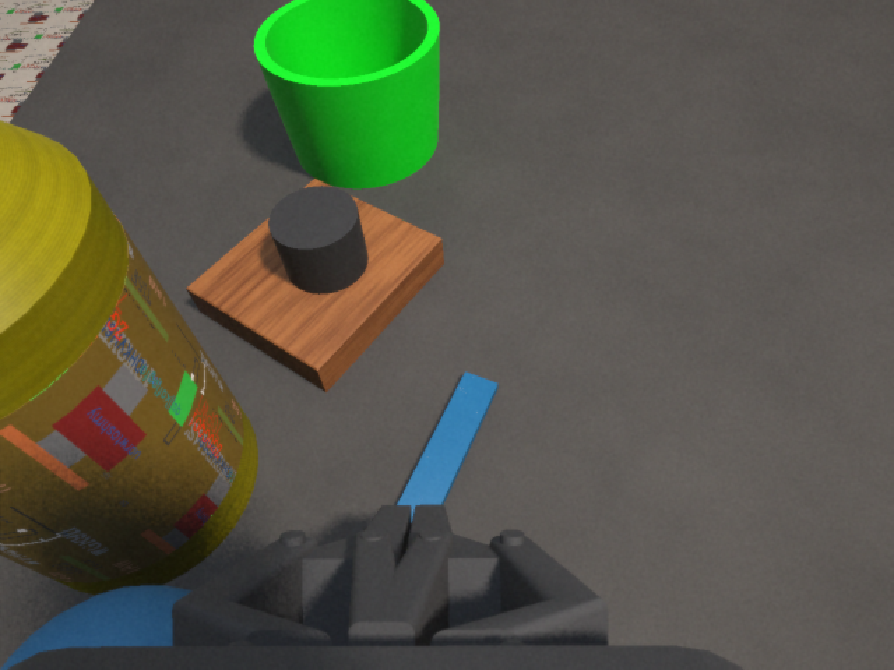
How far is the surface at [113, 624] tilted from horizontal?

37 degrees

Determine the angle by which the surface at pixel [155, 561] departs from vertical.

1 degree

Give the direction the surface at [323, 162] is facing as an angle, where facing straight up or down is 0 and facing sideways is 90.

85 degrees

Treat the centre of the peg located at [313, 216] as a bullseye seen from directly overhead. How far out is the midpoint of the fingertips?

11.4cm

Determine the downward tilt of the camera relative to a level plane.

54 degrees

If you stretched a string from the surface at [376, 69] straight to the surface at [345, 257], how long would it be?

12.7cm

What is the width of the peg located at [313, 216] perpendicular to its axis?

3.0cm

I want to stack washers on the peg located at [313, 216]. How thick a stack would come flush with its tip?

2.2cm

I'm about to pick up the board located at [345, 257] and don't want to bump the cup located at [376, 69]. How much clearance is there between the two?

1.0cm

